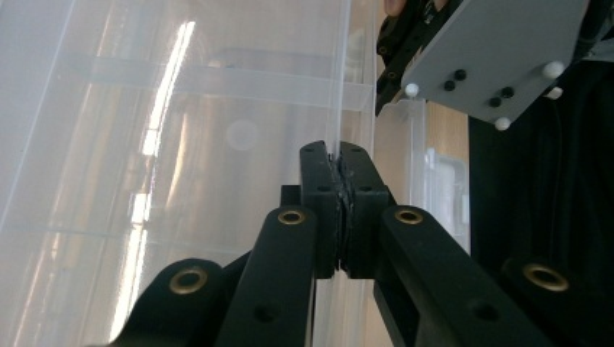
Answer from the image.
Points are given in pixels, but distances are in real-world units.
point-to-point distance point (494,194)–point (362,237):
11.5 inches
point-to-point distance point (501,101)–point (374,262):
3.9 inches
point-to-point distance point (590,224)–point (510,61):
9.4 inches
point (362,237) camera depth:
3.4 inches
